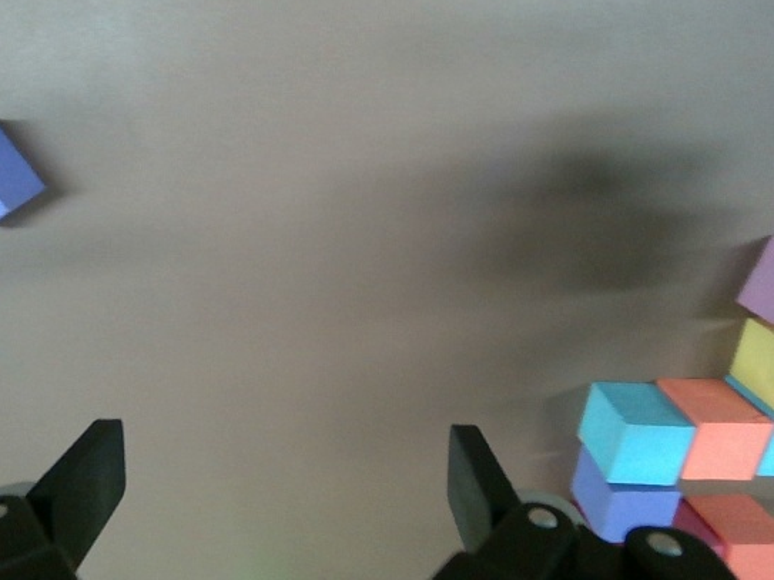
[request] If the gripper moves 0.2 m straight forward, do its fingertips undershoot the position level with the purple block at 613,509?
[reply] yep
[request] Can you tell me if the orange block at 734,431 is right or left of the purple block at 613,509 in this shot?
[reply] right
[request] Will moving the gripper forward by 0.1 m overshoot the orange block at 734,431 at the fingertips?
[reply] nope
